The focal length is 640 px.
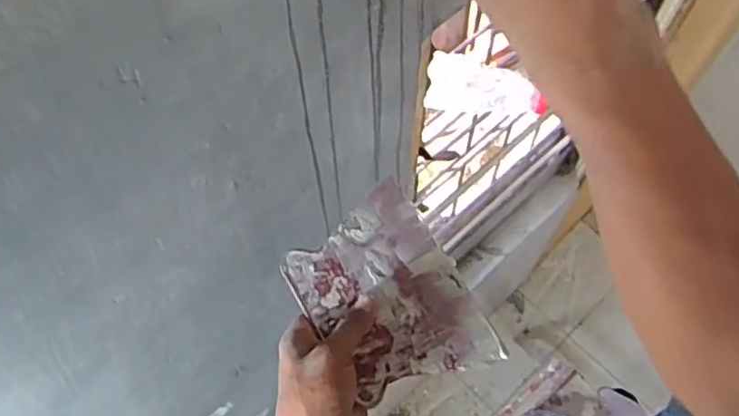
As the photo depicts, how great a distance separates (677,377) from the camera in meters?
0.352

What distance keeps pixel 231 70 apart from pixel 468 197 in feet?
3.975

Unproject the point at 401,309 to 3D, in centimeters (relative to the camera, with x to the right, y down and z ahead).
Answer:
(2.5, 8.0, 50.9)

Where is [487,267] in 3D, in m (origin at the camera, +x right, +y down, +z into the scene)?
(0.306, 0.155, 1.681)

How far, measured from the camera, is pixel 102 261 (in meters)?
0.400

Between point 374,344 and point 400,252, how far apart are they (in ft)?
0.259

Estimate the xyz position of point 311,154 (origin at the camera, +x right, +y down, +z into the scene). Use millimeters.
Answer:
(-46, -42, 505)

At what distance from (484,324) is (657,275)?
8.05 inches

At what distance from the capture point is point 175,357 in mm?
585

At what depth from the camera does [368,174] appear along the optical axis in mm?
613

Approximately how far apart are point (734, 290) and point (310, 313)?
11.81 inches

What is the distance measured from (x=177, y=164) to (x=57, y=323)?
13.6cm

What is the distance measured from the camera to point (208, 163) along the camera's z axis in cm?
40.9

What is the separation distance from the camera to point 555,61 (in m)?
0.265

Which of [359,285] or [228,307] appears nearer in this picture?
[359,285]

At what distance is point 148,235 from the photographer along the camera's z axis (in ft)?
1.366

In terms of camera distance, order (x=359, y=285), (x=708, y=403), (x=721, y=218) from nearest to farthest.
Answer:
(x=721, y=218) → (x=708, y=403) → (x=359, y=285)

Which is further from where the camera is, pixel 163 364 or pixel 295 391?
pixel 163 364

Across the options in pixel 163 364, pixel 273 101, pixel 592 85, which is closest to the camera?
pixel 592 85

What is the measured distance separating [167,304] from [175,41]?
25.7cm

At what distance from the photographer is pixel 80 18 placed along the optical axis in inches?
10.44

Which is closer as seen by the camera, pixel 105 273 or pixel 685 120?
pixel 685 120

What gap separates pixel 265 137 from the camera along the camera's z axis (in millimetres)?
437
